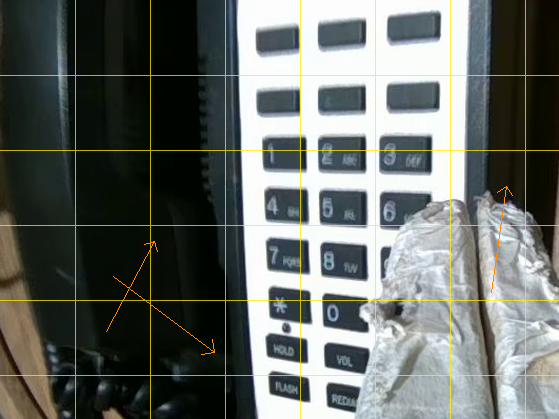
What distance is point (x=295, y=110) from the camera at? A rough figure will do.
20 cm

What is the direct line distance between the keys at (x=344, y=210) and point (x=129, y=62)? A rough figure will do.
7 cm

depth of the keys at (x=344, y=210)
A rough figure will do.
19 cm

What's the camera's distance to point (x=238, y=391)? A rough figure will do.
23 cm

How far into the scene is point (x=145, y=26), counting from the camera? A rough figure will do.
21 cm

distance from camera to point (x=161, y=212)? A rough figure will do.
22 cm

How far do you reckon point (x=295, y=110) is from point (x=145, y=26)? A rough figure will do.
5 cm

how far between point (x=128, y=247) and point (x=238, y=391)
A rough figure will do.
6 cm

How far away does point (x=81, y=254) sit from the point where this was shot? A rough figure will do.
20 cm

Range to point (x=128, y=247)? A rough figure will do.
21 cm

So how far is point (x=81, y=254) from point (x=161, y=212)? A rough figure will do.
3 cm

